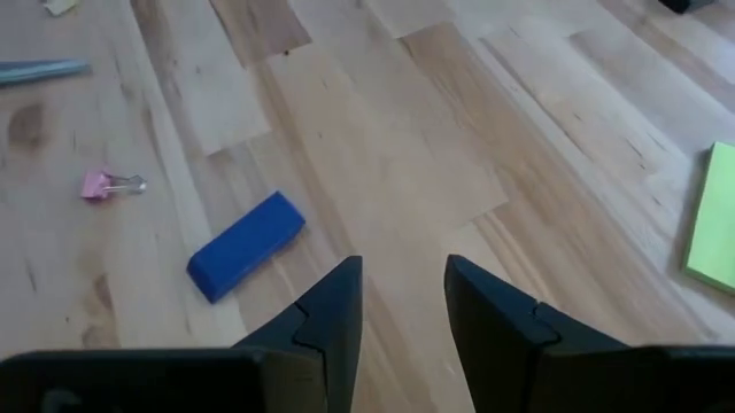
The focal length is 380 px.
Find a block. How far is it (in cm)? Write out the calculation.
Pixel: (246, 243)
Opposite edges: (197, 284), (294, 206)
Apparent size = √((294 - 197)² + (284 - 206)²) = 124 px
Actual size ≈ 5.0 cm
Distance = focal length × actual size / apparent size = 380 × 5.0 / 124 = 15.3 cm
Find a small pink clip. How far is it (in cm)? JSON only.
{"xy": [106, 182], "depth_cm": 16.8}
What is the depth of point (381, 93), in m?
0.200
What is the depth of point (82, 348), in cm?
14.1
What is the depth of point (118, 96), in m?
0.196
